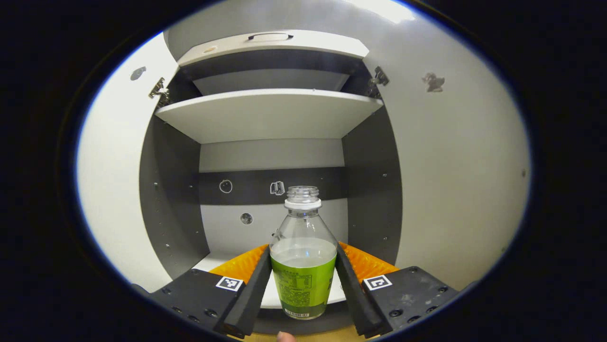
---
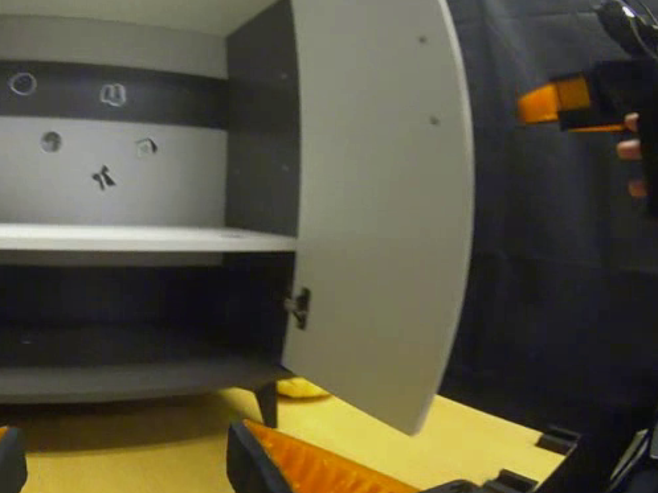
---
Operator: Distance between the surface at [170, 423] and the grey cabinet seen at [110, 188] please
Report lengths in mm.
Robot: About 467 millimeters.
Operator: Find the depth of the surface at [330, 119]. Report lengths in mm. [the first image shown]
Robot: About 354 millimeters.
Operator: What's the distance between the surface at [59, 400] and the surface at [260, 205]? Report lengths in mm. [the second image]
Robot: About 446 millimeters.
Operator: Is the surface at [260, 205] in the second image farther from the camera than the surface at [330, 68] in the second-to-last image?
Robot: Yes.
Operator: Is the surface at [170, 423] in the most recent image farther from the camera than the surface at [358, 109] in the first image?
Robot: Yes.
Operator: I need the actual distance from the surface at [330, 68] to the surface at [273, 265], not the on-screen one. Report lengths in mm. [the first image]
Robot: About 472 millimeters.
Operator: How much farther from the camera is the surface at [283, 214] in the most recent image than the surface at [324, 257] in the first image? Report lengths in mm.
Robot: 522 millimeters.
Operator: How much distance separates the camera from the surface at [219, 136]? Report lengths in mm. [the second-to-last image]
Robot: About 398 millimeters.
